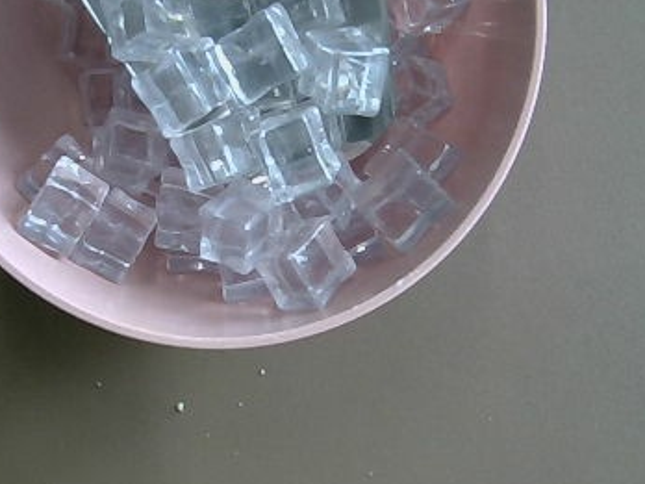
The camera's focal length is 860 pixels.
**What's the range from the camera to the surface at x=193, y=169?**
277 millimetres

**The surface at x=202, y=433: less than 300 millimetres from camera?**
No

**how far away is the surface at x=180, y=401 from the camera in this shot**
355 millimetres

